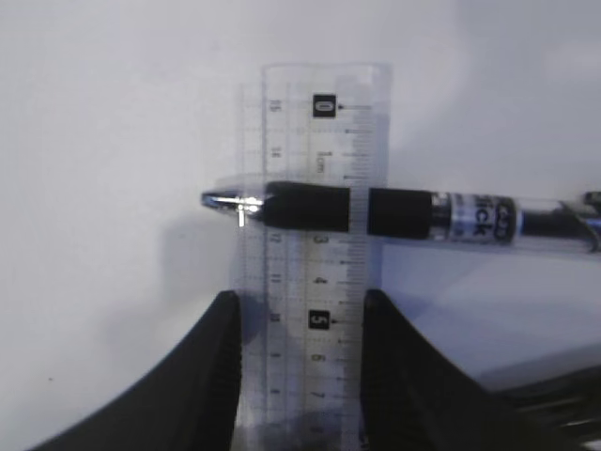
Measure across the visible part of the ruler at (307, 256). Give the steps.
True size ~ 3.4 cm
Endpoints: (242, 254), (377, 259)
Size in pixels = sqrt((377 - 242)**2 + (259 - 254)**2) = 135 px
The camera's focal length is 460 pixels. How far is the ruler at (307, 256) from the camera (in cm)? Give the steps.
Depth = focal length * true size / size in pixels = 460 * 3.4 / 135 = 11.6 cm
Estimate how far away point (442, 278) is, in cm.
11.8
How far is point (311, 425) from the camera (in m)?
0.119
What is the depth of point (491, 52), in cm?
10.6
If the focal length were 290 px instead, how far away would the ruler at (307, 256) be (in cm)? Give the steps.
Depth = focal length * true size / size in pixels = 290 * 3.4 / 135 = 7.3 cm
